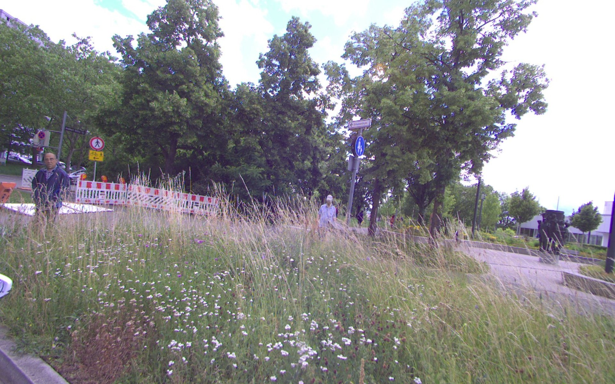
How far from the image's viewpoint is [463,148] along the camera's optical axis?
13627 mm

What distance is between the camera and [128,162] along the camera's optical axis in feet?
62.7

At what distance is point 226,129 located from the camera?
66.4 feet

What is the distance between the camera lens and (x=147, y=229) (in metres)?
5.01

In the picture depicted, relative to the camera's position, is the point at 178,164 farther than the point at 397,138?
Yes

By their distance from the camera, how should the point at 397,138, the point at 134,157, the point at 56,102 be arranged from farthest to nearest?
1. the point at 56,102
2. the point at 134,157
3. the point at 397,138

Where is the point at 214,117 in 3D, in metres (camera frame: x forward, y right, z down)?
(17.49, -5.21, -4.43)

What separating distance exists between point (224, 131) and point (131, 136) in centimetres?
644

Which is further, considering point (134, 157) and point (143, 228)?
point (134, 157)

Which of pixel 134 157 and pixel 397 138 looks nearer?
pixel 397 138

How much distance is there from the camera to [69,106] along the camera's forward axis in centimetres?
3110

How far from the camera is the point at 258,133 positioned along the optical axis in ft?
58.5

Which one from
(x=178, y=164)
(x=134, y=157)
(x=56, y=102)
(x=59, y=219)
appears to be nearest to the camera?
(x=59, y=219)

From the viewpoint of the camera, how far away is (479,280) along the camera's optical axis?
163 inches

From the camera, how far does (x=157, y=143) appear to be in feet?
60.0

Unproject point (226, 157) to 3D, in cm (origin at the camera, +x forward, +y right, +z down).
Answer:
(1757, -456, -232)

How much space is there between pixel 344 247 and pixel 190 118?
45.8 ft

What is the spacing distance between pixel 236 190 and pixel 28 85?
85.5ft

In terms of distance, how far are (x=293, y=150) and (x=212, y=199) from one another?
17.4ft

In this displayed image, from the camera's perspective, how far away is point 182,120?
15.3 m

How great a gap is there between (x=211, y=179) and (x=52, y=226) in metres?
12.8

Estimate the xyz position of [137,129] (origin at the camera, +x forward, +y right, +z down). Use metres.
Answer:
(19.40, -10.51, -4.23)

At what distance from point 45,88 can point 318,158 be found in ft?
88.9
